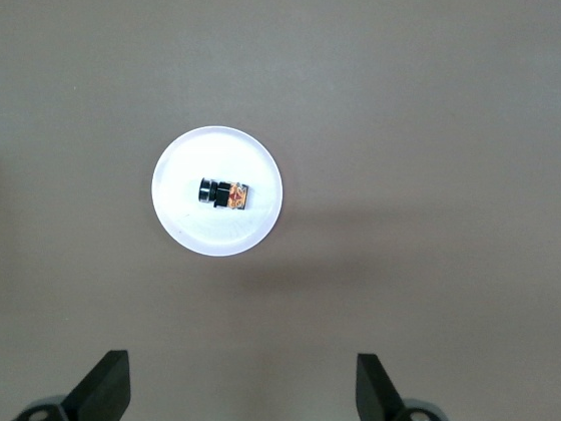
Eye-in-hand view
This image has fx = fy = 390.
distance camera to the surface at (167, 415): 62.9cm
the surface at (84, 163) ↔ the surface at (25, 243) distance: 15.8cm
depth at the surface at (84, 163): 55.8cm
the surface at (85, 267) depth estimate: 58.4cm
